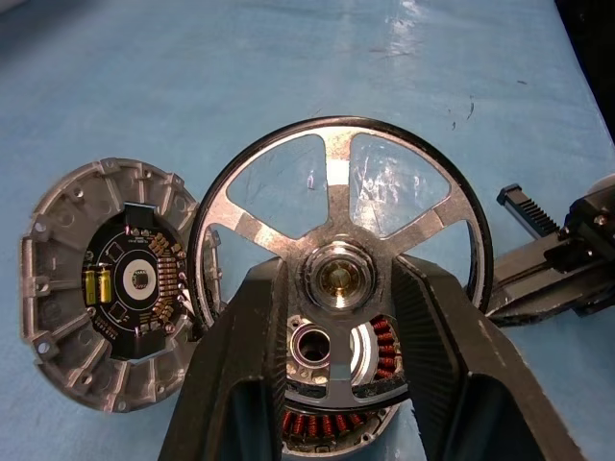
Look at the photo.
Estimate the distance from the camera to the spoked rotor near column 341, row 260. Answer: Approximately 3.9 inches.
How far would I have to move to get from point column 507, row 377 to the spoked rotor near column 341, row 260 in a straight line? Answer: Approximately 1.9 inches.
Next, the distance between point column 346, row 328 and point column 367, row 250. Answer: Approximately 0.8 inches.
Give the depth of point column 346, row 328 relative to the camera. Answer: Approximately 3.9 inches.
